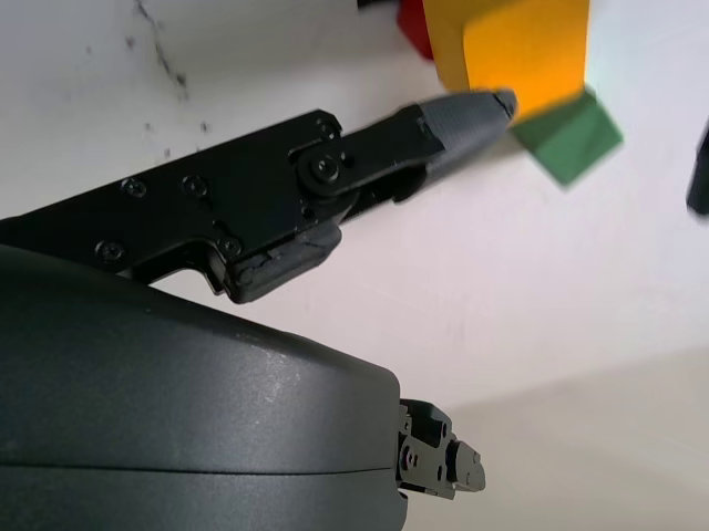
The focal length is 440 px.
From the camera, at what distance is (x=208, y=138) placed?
26.3 cm

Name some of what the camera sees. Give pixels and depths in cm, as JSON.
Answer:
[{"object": "yellow block", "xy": [522, 50], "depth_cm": 15.1}, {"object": "red block", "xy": [415, 25], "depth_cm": 21.1}]

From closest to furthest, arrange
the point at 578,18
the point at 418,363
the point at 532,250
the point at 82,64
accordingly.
1. the point at 578,18
2. the point at 82,64
3. the point at 532,250
4. the point at 418,363

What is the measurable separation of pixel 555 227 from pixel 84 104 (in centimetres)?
34.9

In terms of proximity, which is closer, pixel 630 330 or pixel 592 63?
pixel 592 63

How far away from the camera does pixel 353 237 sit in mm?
350

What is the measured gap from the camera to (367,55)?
24.5 centimetres

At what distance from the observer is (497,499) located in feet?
1.74

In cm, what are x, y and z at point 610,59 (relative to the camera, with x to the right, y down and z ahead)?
(15.2, -12.8, 26.6)

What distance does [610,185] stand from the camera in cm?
34.6

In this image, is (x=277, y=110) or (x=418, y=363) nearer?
(x=277, y=110)

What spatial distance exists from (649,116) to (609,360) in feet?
1.26

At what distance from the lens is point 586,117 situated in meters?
0.24

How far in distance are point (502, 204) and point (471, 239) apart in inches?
1.69

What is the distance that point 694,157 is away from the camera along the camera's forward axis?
13.24 inches

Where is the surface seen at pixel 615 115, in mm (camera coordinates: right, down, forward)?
(173, -104, 297)

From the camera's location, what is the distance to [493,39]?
0.480 feet

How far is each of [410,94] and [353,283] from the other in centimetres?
17.8
